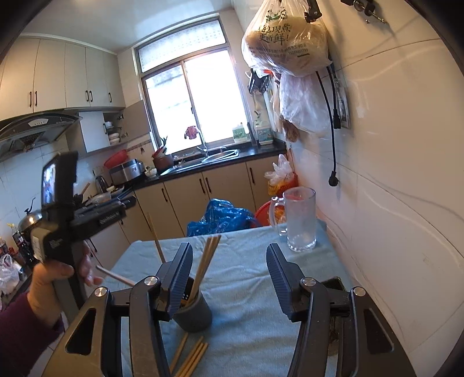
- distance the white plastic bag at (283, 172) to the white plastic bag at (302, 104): 65.5 cm
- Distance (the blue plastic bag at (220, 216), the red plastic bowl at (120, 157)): 158.7 cm
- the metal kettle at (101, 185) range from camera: 155.4 cm
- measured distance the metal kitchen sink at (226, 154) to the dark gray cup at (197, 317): 148.3 cm
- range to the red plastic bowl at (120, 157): 175.8 cm
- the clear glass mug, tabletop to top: 14.7 cm
